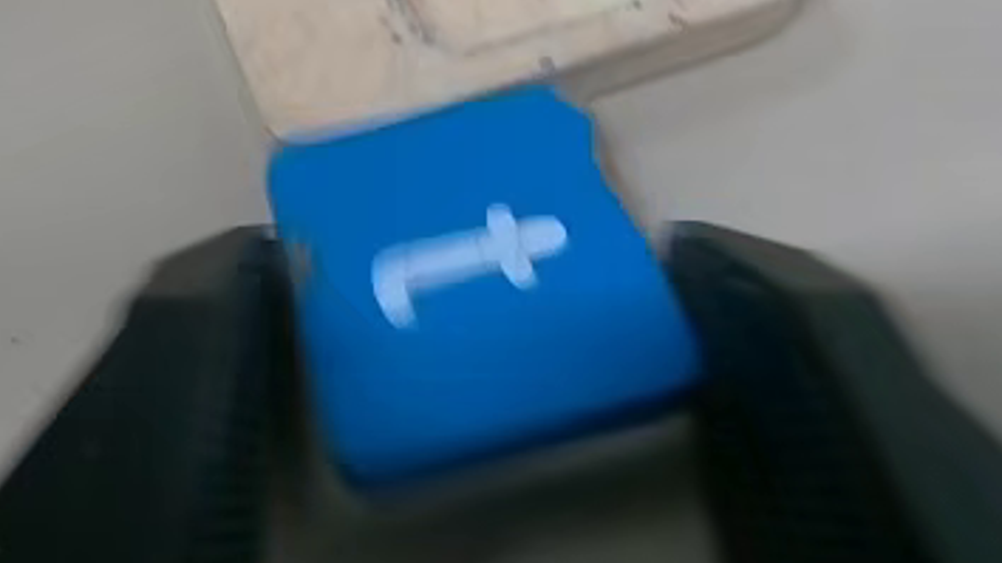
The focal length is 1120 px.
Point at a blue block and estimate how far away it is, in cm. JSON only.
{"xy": [491, 309], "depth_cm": 8.7}
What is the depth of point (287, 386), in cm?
9.5
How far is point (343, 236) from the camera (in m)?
0.092
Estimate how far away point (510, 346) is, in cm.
8.5
